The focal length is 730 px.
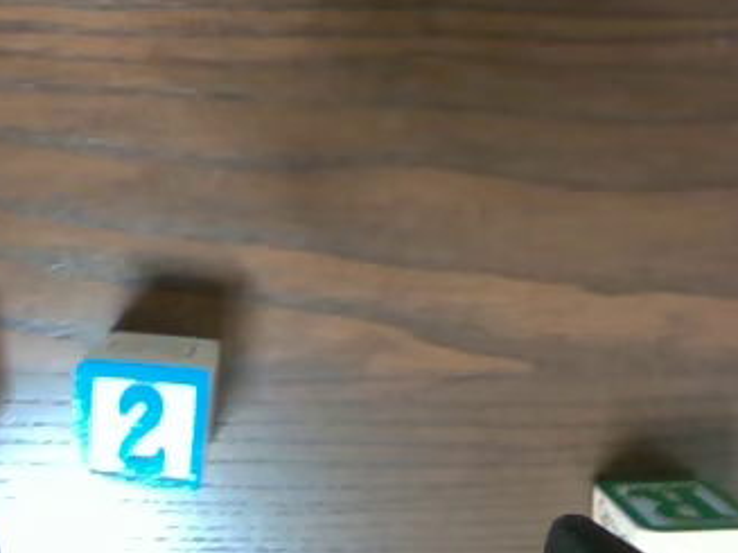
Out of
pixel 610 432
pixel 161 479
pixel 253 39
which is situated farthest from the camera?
pixel 610 432

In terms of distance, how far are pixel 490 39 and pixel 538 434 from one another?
0.333 ft

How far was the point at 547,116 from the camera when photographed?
0.191 metres

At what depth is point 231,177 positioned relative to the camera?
18.2cm

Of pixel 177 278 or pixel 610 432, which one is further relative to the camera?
pixel 610 432

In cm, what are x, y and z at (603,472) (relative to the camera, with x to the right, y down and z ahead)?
(6.2, 5.3, 20.4)

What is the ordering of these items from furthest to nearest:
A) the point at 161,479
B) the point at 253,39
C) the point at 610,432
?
the point at 610,432 > the point at 253,39 > the point at 161,479

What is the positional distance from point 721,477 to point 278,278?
0.426 ft

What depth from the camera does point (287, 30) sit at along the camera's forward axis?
17.9 centimetres

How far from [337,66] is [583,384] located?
103 millimetres

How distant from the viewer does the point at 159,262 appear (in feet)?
0.596

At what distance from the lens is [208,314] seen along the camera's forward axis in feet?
0.607

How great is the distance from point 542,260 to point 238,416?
0.289 ft

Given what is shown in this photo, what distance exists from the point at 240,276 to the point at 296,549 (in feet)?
0.250

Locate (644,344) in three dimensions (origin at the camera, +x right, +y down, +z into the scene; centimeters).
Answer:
(7.0, 1.8, 20.1)

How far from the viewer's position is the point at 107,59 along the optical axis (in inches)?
6.86

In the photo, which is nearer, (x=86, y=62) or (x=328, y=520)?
(x=86, y=62)

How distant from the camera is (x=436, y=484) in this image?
0.199 m

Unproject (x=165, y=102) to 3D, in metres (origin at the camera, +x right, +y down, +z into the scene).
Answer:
(-0.050, -0.043, 0.177)

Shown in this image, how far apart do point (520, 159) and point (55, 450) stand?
0.142m

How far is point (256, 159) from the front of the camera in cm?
18.2

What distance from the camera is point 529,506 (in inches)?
7.97
